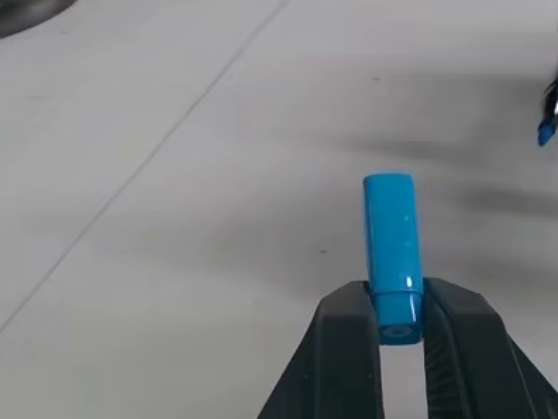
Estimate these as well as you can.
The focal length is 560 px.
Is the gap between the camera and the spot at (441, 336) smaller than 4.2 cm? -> no
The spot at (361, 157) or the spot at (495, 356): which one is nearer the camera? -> the spot at (495, 356)
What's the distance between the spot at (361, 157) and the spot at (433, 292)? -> 18.8 cm
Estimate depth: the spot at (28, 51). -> 43.6 cm
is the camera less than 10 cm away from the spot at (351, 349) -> yes
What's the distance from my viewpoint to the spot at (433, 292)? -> 9.1 cm
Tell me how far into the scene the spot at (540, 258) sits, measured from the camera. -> 20.5 cm
